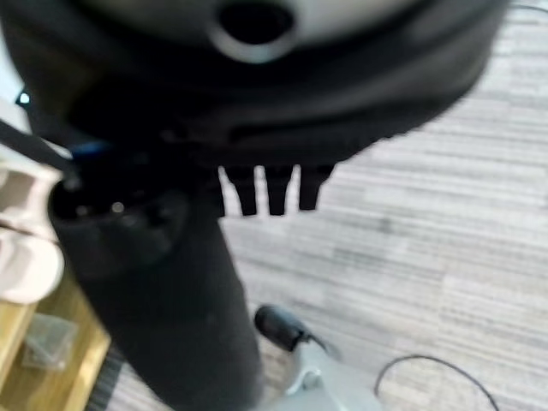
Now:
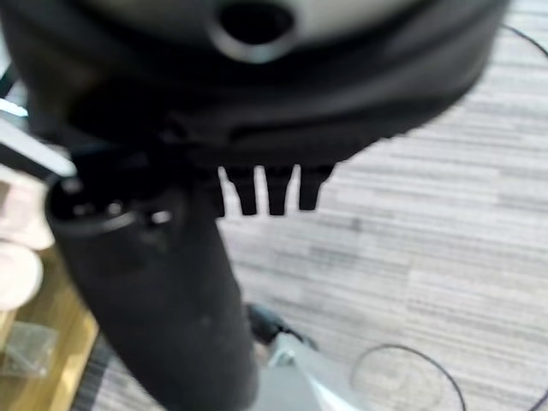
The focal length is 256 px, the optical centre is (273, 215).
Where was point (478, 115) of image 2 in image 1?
[523, 109]
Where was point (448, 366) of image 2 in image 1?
[485, 382]
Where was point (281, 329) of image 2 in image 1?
[302, 334]
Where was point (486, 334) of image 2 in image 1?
[528, 349]
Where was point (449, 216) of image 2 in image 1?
[490, 218]
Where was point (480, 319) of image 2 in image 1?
[522, 333]
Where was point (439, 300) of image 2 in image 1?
[477, 310]
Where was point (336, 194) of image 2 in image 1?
[364, 193]
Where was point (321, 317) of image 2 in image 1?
[345, 322]
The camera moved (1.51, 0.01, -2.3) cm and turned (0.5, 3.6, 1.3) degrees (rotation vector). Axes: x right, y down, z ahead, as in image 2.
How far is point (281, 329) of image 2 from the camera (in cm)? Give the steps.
In image 1: (302, 334)
Lens distortion: small
With the camera's turn undone = (302, 334) rotated by (-0.5, -3.6, -1.3) degrees = (289, 336)
Disparity in x = 289 - 281 = 8 px, too small to triangulate
Depth by eye ≈ 50.7 cm
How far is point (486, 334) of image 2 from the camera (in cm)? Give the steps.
In image 1: (528, 349)
Lens distortion: too large to triangulate
Depth by eye ≈ 47.4 cm
